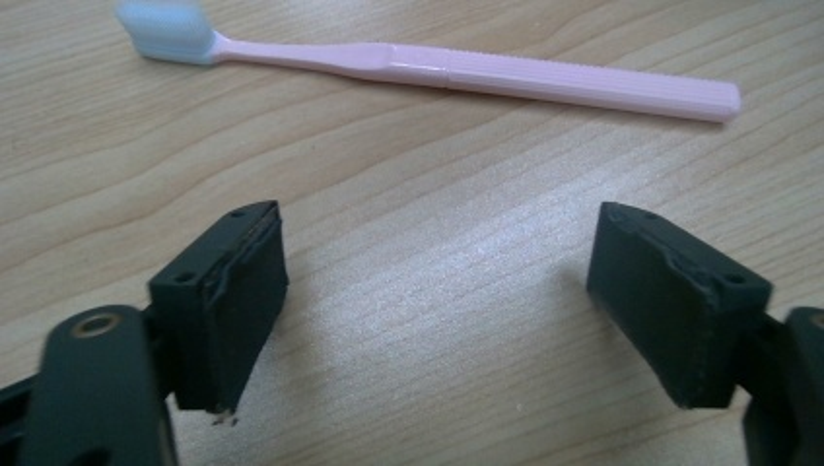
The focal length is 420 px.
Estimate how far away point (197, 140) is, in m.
0.125
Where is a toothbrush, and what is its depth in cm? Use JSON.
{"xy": [168, 24], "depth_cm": 12.7}
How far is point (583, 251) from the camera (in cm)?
10.9
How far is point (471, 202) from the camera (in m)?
0.115
